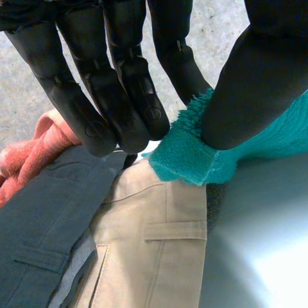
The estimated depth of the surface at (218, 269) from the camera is 0.16 metres.
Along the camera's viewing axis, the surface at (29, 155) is 0.36 metres out.
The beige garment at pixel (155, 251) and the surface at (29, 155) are 0.25 metres apart.
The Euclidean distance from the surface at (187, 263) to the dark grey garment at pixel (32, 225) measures 0.16 metres.
